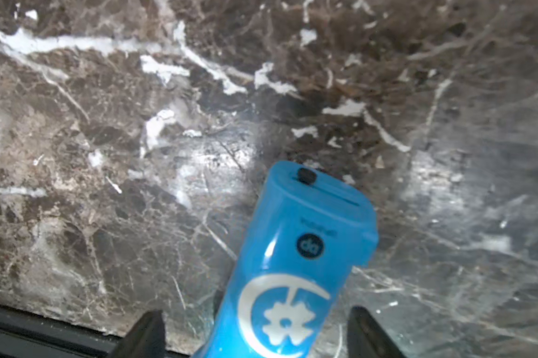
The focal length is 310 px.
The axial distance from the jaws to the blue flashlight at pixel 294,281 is 0.5 centimetres.
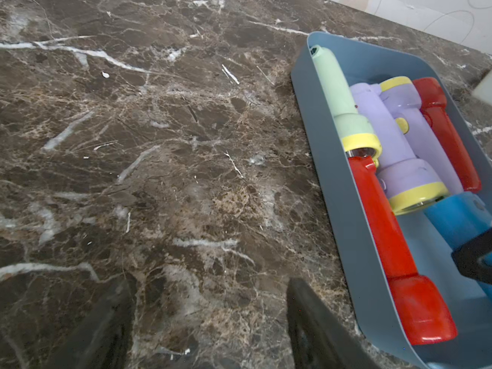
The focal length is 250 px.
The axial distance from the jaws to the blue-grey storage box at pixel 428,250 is 10.6 centimetres.
